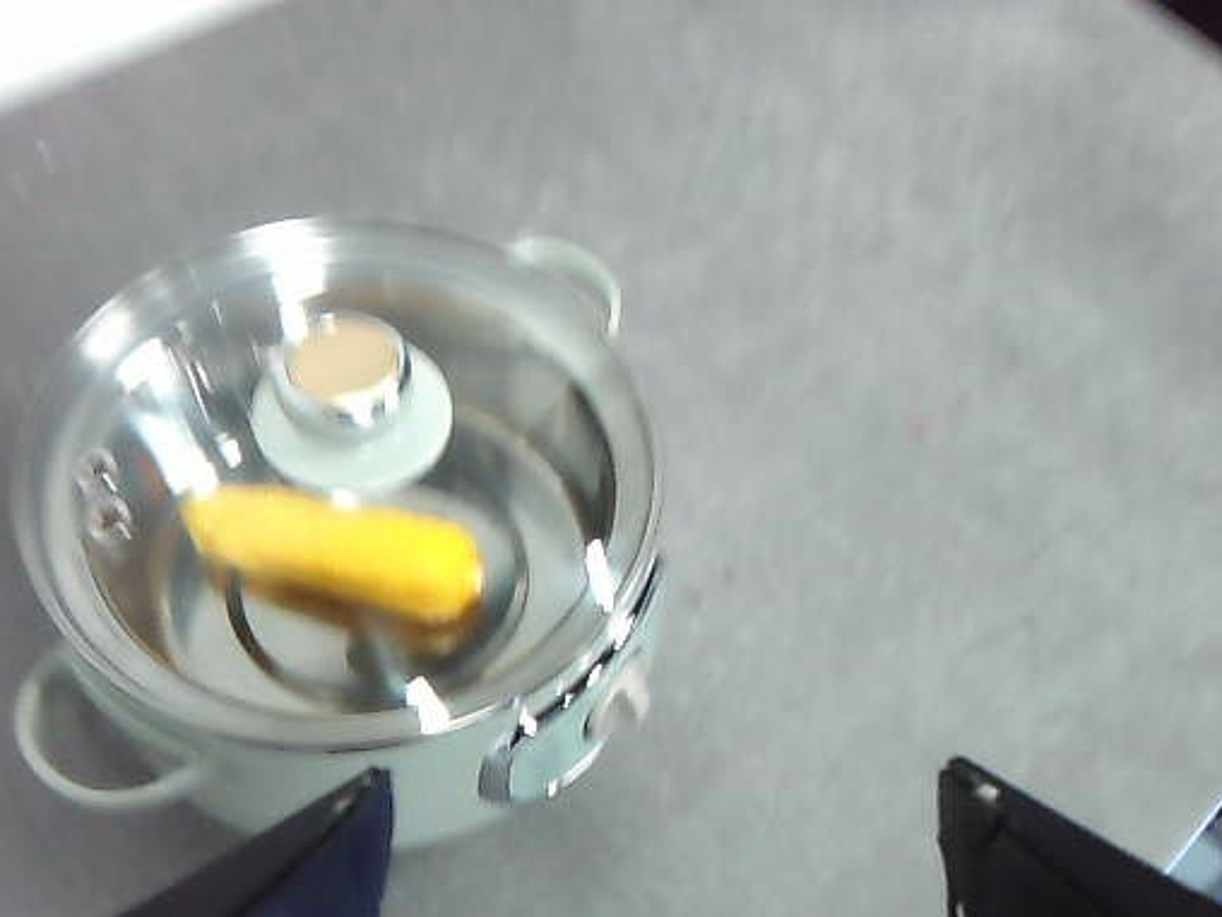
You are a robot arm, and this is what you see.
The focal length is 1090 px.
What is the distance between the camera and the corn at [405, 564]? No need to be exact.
48 centimeters.
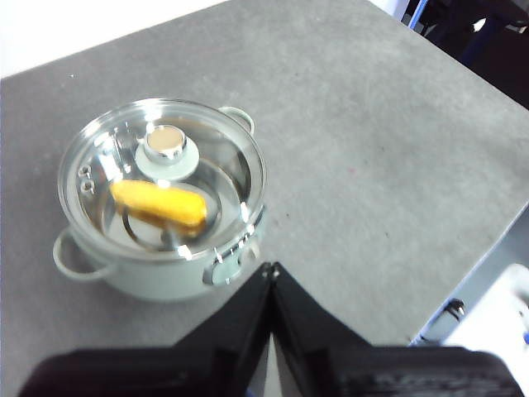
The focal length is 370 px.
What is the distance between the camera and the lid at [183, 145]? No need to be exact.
42 centimeters.
